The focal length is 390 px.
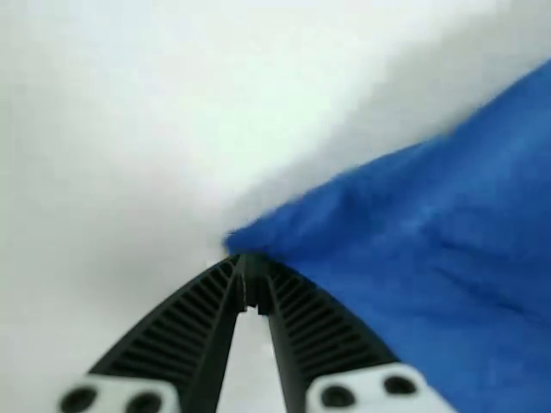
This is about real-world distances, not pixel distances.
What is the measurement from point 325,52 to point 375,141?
3.1cm

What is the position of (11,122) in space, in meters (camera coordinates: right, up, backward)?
(-0.082, 0.026, -0.121)

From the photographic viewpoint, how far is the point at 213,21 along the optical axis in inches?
4.31

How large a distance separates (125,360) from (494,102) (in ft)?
0.397

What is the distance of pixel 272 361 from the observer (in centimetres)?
15.1

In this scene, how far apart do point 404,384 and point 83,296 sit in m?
0.115

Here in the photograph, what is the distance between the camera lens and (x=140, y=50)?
0.113 metres

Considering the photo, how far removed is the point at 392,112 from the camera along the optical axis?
0.118 metres

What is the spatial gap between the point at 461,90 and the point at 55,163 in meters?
0.128

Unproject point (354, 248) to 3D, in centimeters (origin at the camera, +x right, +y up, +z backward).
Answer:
(2.7, -1.5, -13.3)

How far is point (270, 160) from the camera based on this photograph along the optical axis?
124mm

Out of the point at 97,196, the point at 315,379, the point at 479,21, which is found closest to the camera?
the point at 315,379

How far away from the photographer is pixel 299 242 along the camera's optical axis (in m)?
0.130

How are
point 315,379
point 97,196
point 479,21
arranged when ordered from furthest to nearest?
point 97,196, point 479,21, point 315,379

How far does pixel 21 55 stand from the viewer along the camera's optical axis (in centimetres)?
11.4

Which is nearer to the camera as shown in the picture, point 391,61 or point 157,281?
point 391,61

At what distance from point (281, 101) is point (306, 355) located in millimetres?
72

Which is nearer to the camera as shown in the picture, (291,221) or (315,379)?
(315,379)

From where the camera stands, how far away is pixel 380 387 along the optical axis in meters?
0.075

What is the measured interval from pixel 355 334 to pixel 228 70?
0.081 m

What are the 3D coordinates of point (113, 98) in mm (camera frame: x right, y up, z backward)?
(-49, 32, -118)

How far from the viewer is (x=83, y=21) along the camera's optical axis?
0.362 feet

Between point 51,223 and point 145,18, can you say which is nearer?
point 145,18
